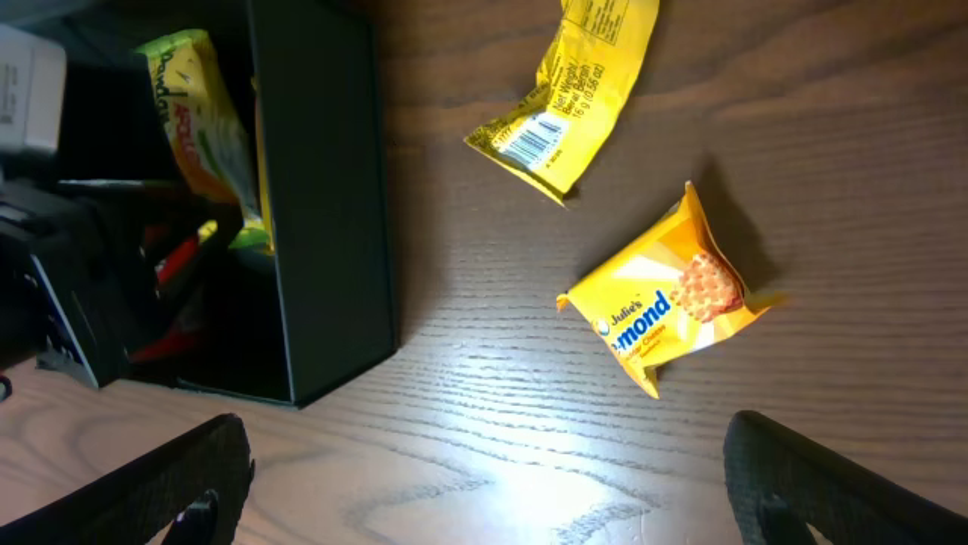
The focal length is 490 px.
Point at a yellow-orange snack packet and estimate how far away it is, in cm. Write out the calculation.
Position in the image: (663, 302)
Edges: (626, 248), (710, 344)
Size in the image = √((710 − 626)² + (344 − 248)²) = 128 px
True size ≈ 5.0 cm
Depth = focal length × true size / size in the image = 490 × 5.0 / 128 = 19.1 cm
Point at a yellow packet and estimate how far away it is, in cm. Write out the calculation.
Position in the image: (542, 141)
Edges: (544, 59), (619, 112)
Size in the image = √((619 − 544)² + (112 − 59)²) = 92 px
True size ≈ 3.7 cm
Depth = focal length × true size / size in the image = 490 × 3.7 / 92 = 19.7 cm
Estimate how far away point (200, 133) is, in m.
0.27
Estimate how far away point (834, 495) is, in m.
0.06
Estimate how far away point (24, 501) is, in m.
0.48
